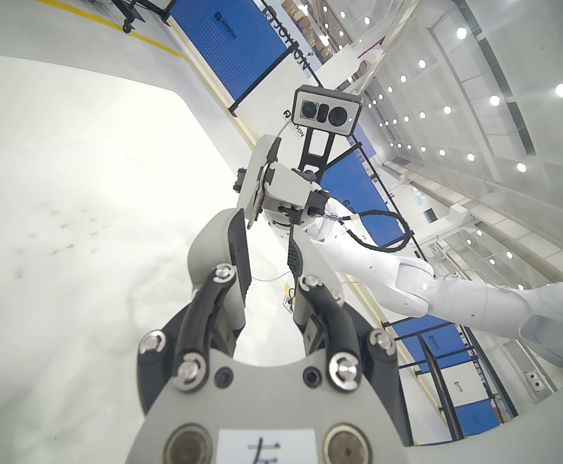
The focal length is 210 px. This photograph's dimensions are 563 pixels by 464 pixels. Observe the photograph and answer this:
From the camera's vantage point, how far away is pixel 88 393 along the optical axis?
177 millimetres

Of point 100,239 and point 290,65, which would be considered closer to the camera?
point 100,239

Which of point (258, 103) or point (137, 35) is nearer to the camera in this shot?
point (137, 35)

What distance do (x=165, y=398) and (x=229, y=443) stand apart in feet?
0.067

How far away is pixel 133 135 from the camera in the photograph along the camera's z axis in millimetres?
358

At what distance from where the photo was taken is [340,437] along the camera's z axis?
51 millimetres

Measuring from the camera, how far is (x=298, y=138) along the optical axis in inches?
106.23

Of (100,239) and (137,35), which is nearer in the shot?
(100,239)

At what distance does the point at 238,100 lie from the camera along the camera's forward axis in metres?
2.614

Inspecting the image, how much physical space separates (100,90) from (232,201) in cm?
32.3

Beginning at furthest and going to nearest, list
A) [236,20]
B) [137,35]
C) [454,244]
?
1. [454,244]
2. [236,20]
3. [137,35]

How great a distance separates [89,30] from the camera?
132.3 cm

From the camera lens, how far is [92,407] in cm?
17.4

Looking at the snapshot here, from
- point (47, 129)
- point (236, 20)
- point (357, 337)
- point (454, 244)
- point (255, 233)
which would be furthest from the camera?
point (454, 244)

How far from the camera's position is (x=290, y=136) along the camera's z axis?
2.710 meters

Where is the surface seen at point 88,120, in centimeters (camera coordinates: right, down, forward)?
(-27.8, -16.8, 29.6)

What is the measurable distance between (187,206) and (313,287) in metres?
0.362

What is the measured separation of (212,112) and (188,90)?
0.314 metres

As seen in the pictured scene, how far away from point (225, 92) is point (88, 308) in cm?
308.6

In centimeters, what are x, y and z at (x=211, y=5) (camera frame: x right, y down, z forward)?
(-69.6, -255.4, 218.2)

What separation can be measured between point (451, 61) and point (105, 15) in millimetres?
6026

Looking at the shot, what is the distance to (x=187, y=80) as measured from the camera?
7.165 ft

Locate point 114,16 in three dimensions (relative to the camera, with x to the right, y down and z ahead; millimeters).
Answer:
(-1406, -1908, 1635)
